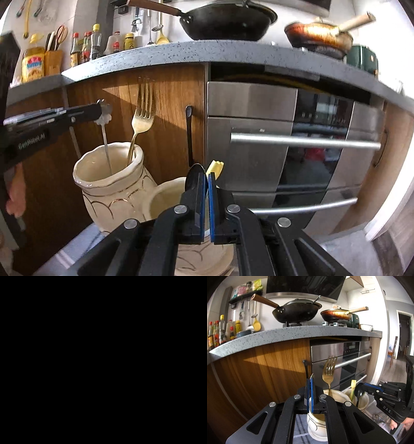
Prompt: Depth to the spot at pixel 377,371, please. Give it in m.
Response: ~0.856 m

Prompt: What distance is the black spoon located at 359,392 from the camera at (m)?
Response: ~0.161 m

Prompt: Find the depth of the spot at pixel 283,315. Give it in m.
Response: ~0.421 m

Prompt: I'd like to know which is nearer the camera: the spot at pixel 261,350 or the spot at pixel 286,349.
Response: the spot at pixel 261,350

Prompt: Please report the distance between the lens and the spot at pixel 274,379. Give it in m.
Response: ~0.301 m

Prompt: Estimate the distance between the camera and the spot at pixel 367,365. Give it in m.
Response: ~0.659 m

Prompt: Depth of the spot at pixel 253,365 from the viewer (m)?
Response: ~0.243 m

